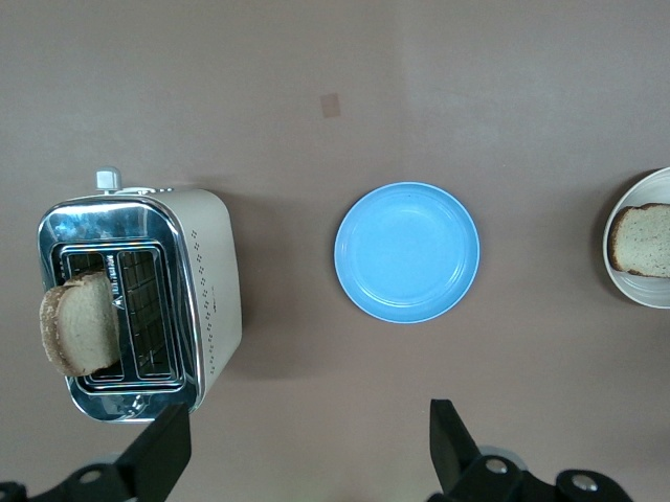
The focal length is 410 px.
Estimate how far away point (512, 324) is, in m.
0.60
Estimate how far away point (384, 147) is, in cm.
55.2
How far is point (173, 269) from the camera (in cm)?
40.6
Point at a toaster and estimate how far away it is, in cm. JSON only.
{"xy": [161, 245], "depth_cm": 39.9}
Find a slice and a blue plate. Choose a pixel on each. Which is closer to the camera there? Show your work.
Slice: at (77, 313), depth ≈ 39.3 cm
Blue plate: at (408, 241), depth ≈ 56.9 cm
Depths: 39.3 < 56.9
Closer to the camera: slice
